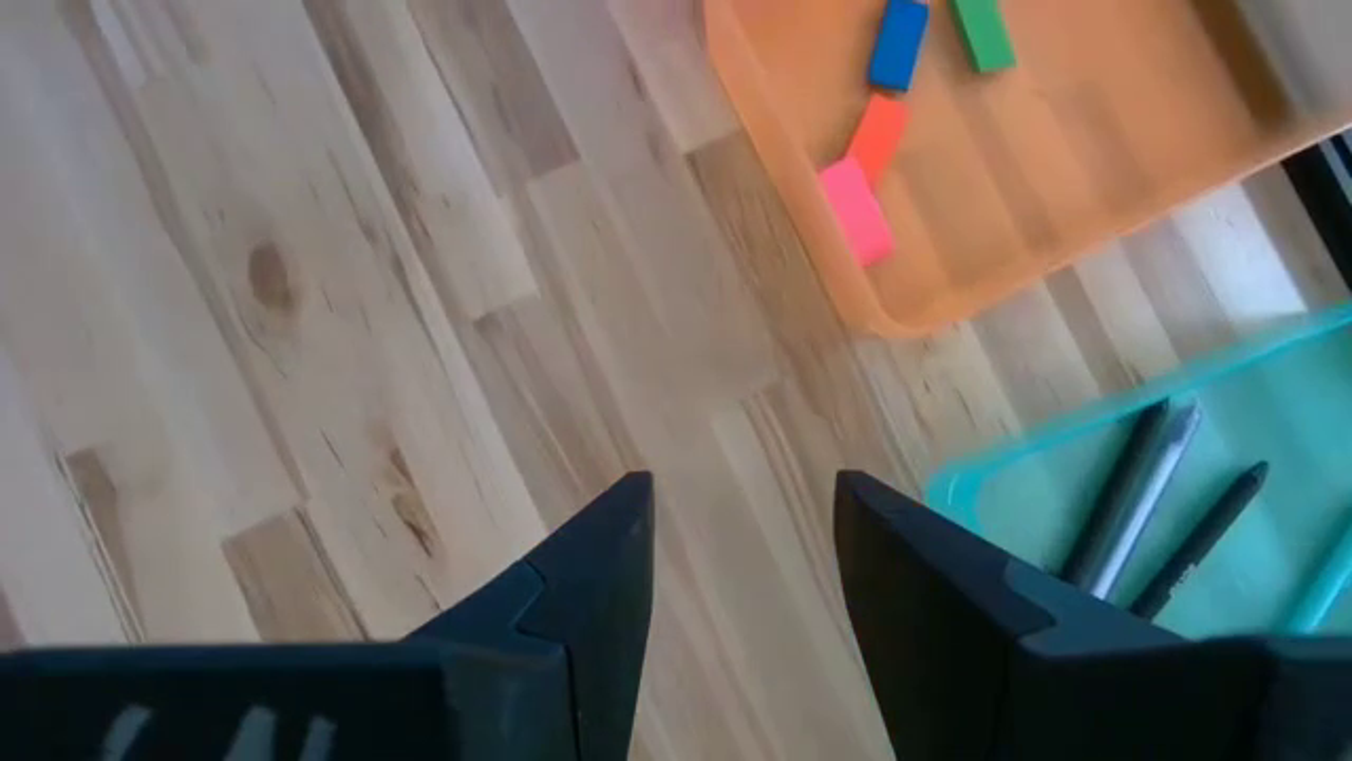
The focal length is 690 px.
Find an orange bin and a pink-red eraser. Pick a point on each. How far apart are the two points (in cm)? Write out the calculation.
Orange bin: at (1059, 149), depth: about 34.1 cm
Pink-red eraser: at (848, 189), depth: about 31.7 cm
Difference in the image plane: about 11.5 cm
Depth difference = 34.1 - 31.7 = 2.4 cm
Total distance = sqrt(difference in the image plane^2 + depth difference^2) = sqrt(11.5^2 + 2.4^2) = 11.7 cm
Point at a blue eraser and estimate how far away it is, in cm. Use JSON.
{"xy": [894, 62], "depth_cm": 32.9}
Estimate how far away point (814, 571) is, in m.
0.32
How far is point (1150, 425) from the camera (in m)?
0.33
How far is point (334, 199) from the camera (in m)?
0.32
